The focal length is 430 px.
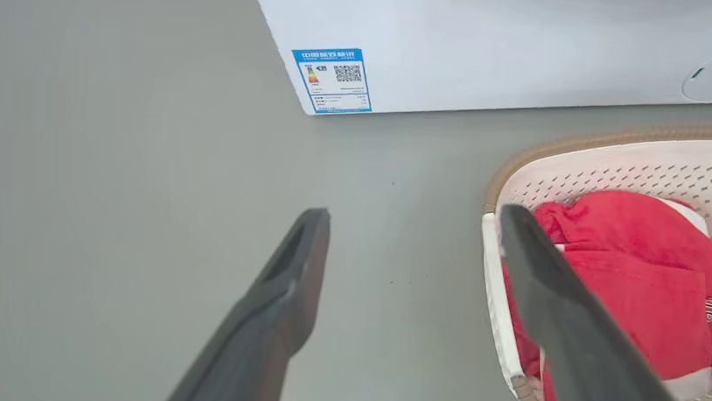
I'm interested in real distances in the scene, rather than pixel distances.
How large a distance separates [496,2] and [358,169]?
248mm

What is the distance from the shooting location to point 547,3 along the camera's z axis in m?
0.329

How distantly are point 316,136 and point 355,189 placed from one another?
0.289 ft

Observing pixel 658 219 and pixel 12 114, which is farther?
pixel 12 114

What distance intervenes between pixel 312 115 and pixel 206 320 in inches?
9.84

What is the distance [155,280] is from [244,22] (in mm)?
362

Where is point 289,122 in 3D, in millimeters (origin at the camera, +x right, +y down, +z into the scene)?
(-82, -99, 550)

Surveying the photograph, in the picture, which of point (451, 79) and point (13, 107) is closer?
point (451, 79)

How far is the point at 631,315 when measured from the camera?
1.123 feet

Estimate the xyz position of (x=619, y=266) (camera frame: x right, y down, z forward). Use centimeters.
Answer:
(22.9, 6.0, 35.3)

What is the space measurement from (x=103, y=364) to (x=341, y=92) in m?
0.368

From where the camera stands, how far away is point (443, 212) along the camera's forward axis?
478 mm

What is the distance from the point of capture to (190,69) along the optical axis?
0.605 m

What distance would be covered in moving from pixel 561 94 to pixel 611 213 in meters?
0.153

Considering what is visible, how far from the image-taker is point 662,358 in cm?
33.8

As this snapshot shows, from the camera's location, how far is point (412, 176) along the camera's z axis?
19.60 inches

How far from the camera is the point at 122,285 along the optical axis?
512 mm

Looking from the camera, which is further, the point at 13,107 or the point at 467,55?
the point at 13,107

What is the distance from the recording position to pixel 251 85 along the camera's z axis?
57.8cm

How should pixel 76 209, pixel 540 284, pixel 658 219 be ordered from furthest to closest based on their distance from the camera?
pixel 76 209, pixel 658 219, pixel 540 284

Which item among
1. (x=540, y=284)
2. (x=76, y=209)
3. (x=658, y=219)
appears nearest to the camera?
(x=540, y=284)

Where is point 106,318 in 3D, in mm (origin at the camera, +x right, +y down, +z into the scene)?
(-259, 122, 502)

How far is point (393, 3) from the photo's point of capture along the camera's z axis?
346 mm
